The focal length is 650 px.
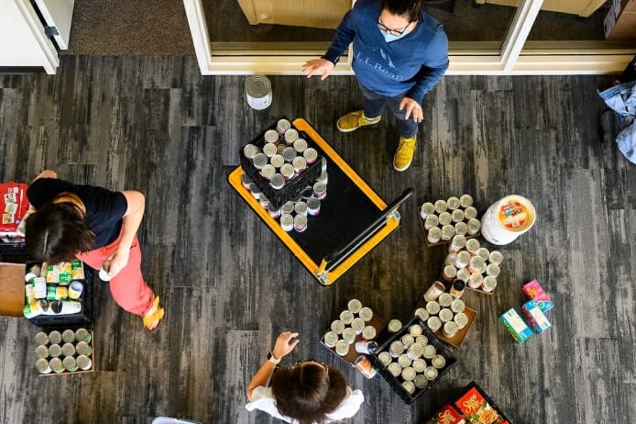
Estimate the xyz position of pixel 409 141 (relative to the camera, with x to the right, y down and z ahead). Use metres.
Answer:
(0.57, -0.44, 4.15)

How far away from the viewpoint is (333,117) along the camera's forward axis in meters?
4.56

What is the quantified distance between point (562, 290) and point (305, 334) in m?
1.66

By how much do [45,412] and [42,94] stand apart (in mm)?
2160

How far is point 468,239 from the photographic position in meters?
4.16

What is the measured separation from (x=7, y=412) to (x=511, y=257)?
3350 millimetres

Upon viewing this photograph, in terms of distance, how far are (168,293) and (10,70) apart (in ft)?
6.45

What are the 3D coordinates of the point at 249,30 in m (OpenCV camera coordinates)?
(-0.46, -1.20, 4.33)

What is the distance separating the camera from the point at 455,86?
4.61 m

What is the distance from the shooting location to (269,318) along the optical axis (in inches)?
164

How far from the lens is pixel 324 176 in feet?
13.3

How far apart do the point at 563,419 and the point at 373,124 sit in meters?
2.22

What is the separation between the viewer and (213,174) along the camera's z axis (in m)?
4.38

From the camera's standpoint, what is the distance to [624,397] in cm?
410

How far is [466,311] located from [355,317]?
2.30 ft

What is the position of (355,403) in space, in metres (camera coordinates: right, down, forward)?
(0.18, 0.94, 3.21)

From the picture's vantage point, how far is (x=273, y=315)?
4.17 m

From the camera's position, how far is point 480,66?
455 centimetres

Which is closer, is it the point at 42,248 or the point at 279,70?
the point at 42,248

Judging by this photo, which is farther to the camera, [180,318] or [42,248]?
[180,318]
